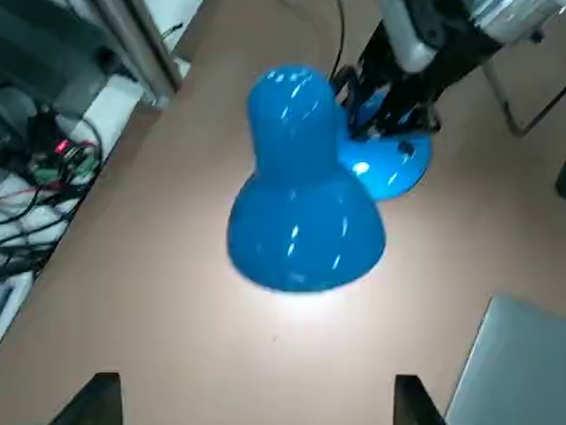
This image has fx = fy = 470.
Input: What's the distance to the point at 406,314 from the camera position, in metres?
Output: Its depth is about 0.54 metres.
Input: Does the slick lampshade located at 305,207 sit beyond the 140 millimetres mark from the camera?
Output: yes
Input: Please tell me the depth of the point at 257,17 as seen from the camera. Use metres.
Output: Maybe 0.65 metres.
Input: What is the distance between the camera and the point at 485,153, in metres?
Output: The camera is 0.58 metres from the point at 485,153.
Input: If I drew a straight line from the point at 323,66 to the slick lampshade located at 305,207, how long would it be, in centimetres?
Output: 39 centimetres
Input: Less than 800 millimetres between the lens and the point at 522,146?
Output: yes
